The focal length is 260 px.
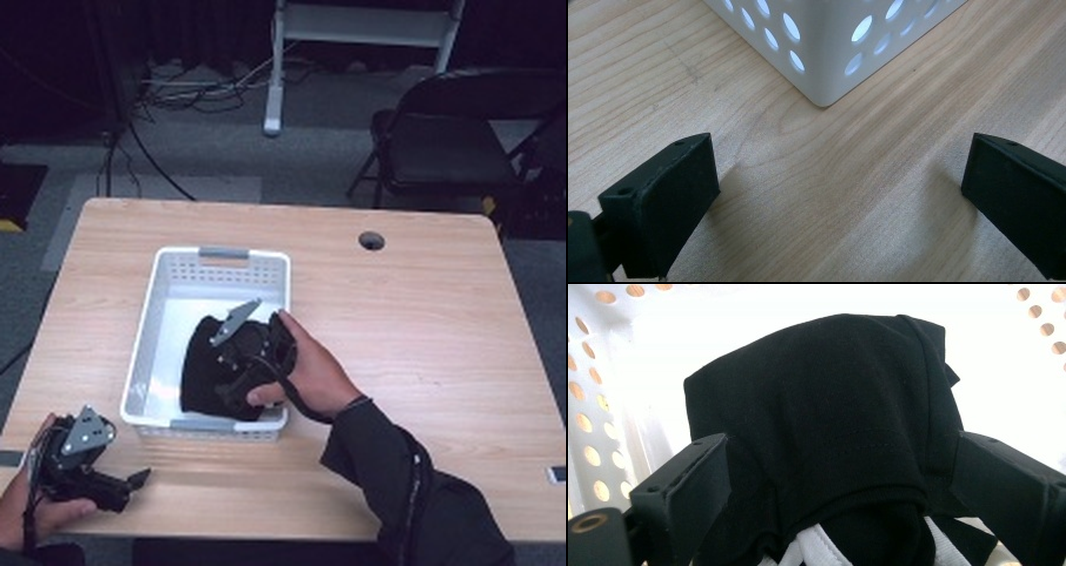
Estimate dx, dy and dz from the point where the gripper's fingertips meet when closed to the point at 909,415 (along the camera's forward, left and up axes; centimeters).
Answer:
(0.3, -3.3, 1.0)

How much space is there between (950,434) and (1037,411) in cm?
11.7

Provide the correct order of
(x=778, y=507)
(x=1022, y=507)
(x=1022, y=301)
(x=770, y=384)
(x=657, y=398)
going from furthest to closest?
(x=1022, y=301) > (x=657, y=398) > (x=770, y=384) > (x=778, y=507) > (x=1022, y=507)

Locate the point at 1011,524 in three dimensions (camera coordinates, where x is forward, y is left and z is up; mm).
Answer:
(69, -53, -27)

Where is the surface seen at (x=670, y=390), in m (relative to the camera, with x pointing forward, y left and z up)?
(0.151, 0.087, 0.021)

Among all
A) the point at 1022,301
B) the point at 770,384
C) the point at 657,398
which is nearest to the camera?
the point at 770,384

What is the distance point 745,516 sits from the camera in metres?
0.10

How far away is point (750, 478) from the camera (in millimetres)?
112

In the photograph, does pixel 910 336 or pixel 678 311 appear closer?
pixel 910 336

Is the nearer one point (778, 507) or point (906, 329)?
point (778, 507)

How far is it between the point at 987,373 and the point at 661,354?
8.77 inches

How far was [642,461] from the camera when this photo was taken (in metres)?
0.13

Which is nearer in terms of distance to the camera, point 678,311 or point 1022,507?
point 1022,507

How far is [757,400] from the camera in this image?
0.12m

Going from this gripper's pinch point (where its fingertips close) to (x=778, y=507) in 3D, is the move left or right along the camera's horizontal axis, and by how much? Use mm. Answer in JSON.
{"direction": "left", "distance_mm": 24}

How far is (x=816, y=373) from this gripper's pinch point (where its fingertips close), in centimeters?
3.2

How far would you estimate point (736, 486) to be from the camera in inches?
4.38

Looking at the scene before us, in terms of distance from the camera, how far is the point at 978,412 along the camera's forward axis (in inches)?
6.96

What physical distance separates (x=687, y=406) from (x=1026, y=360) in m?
0.23

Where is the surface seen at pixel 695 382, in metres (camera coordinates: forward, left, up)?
(0.135, 0.064, 0.023)

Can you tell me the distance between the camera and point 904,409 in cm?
11.5

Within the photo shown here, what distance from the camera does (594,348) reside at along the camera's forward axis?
0.440 ft

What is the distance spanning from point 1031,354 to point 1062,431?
2.30 inches

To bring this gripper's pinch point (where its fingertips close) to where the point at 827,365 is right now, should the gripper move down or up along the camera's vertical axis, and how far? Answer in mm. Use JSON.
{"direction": "up", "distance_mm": 33}

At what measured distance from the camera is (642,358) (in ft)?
0.50

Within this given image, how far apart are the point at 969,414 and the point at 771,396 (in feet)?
0.45

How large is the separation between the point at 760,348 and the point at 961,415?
0.14 metres
